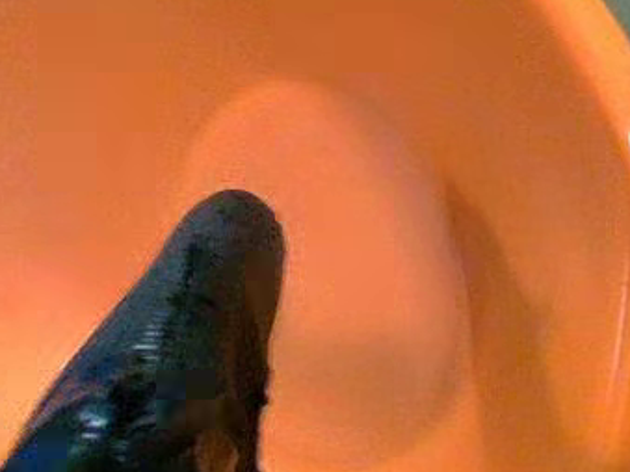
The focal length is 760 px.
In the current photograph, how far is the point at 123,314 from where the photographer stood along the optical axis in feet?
0.248

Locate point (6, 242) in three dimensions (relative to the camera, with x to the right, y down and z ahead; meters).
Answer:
(-0.088, 0.001, 0.226)

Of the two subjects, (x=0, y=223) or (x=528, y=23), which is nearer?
(x=528, y=23)

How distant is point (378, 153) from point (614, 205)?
7.6 centimetres

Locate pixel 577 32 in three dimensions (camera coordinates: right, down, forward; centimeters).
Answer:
(2.6, -2.0, 7.2)

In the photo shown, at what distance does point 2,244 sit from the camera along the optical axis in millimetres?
226

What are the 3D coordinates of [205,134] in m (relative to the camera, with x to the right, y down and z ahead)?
(-0.027, -0.025, 0.188)

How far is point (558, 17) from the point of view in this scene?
2.87 inches

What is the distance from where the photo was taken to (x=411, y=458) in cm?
13.7

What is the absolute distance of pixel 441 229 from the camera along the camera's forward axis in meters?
0.136

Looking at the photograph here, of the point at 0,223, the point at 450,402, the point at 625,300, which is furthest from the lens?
the point at 0,223

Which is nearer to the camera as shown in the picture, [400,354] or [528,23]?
[528,23]

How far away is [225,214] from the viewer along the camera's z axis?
0.089 meters

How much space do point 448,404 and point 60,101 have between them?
0.436ft

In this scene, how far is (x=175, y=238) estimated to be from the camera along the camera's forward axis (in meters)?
0.085

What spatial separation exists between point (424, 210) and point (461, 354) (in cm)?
2.7

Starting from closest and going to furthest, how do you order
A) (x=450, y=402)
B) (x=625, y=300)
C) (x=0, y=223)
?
(x=625, y=300) < (x=450, y=402) < (x=0, y=223)

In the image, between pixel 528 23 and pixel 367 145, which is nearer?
pixel 528 23

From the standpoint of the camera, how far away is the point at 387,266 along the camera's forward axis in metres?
0.150

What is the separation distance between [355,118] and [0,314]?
0.134m

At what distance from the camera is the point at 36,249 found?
22.6 cm

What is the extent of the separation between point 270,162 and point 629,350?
114mm
